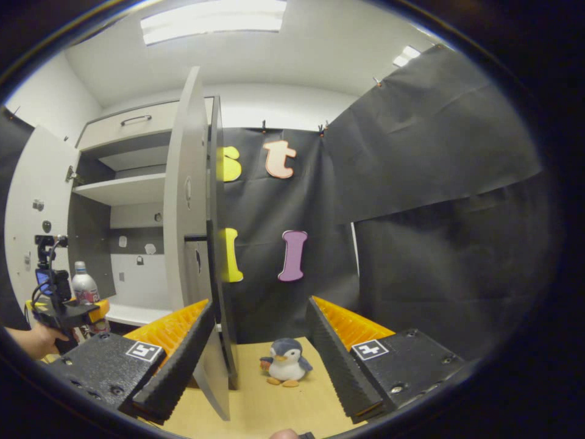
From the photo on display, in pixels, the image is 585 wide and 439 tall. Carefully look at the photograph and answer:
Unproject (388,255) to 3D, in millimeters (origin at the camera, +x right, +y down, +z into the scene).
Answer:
(400, 158, 719)

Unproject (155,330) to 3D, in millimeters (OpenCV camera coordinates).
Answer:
(-77, 76, 75)

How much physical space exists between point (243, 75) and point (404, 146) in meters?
1.949

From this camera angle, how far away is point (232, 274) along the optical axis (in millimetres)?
892

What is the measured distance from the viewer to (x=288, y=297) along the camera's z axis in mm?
956

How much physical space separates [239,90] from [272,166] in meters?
1.382

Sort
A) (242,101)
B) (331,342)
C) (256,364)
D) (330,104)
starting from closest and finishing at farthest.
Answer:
(331,342) → (256,364) → (242,101) → (330,104)

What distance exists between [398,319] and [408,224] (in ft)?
1.436

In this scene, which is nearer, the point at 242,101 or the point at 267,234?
the point at 267,234

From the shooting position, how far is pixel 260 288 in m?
0.922

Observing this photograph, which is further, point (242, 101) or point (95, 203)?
point (242, 101)

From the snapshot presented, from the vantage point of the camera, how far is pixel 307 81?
1.753 m

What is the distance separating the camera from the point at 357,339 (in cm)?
8.7

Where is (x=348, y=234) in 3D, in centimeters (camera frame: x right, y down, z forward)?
(31.0, 9.0, 104.3)

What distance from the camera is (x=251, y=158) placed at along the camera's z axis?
1.030 metres

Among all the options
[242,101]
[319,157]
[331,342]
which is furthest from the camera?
[242,101]

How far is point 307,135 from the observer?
113.5cm

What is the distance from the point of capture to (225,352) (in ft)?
1.263

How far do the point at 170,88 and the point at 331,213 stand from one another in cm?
221.4

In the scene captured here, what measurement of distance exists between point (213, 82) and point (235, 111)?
0.689 m

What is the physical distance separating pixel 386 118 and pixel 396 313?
2.987ft

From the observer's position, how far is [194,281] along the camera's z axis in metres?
0.229
